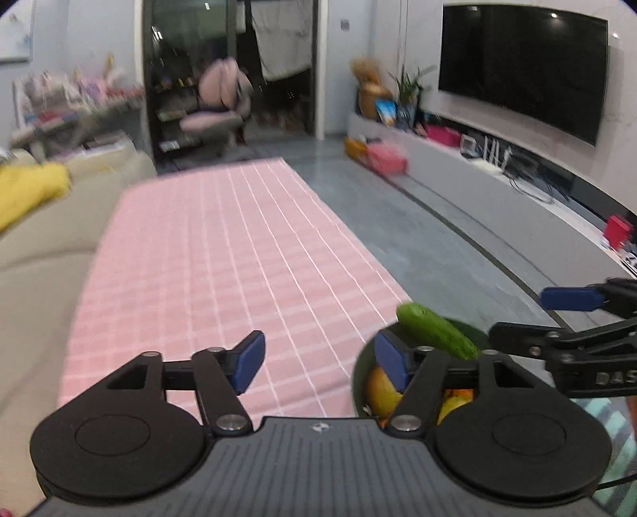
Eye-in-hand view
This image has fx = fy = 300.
Question: camera distance: the cucumber at (436, 332) less than the TV shelf at (518, 191)?
Answer: Yes

Question: At what distance from the camera does pixel (239, 21) appear (feet)? Just the number.
Answer: 8.0

Question: So how far away from us is pixel (80, 153) in this picture (feet)? Just the number.
Answer: 3.8

Question: Estimate how far from the lens pixel (233, 226) is. Use feet. Just the number.
Answer: 2.2

